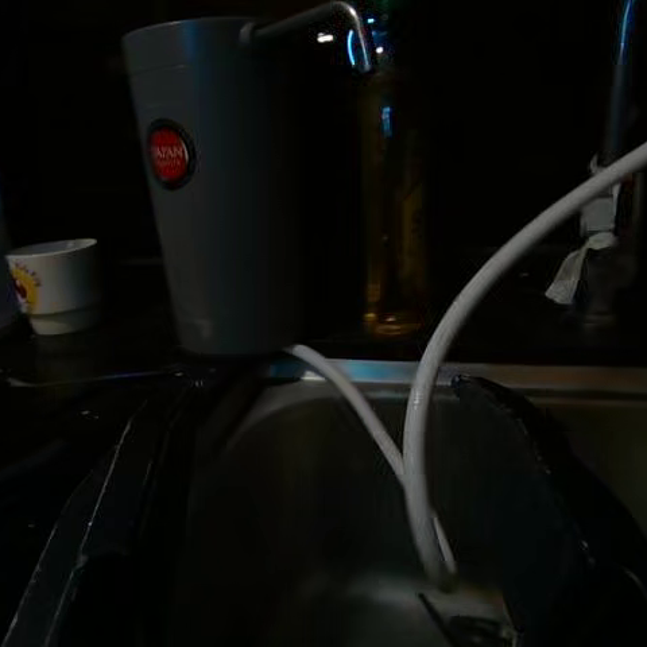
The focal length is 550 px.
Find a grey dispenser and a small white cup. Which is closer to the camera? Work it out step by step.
Grey dispenser: pixel (221, 202), depth: about 39.3 cm
Small white cup: pixel (53, 283), depth: about 51.2 cm
Comparison: 39.3 < 51.2
Closer to the camera: grey dispenser
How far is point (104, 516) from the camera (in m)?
0.07
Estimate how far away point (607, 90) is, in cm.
40.4
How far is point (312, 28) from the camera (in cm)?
32.2
